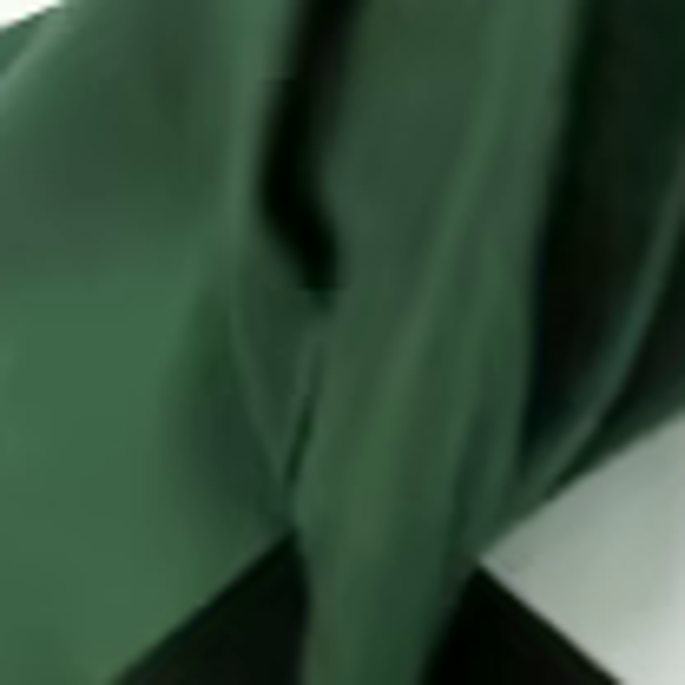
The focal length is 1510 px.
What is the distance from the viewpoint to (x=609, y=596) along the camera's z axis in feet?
0.704

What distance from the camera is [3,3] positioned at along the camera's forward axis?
0.893 ft

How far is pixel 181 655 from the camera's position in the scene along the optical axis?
0.151 m

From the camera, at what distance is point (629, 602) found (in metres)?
0.213

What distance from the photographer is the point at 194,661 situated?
0.148 meters

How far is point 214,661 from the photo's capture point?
147 millimetres
